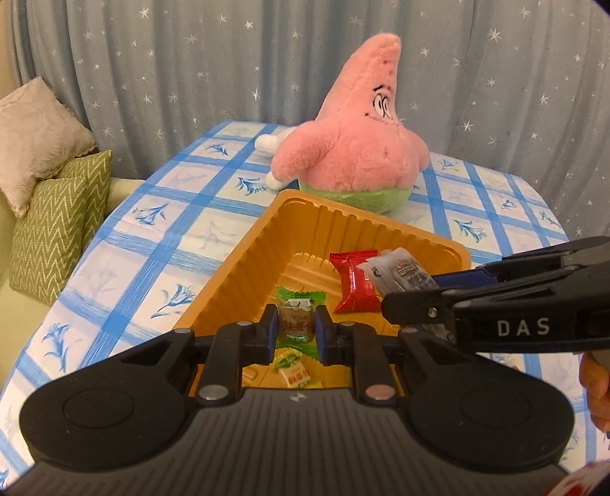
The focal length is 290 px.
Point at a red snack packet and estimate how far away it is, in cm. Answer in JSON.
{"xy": [358, 295], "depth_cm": 26.4}
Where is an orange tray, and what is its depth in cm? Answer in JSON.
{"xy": [286, 248], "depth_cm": 31.1}
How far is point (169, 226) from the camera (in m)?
0.36
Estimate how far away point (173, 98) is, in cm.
67.5
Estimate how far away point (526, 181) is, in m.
0.57
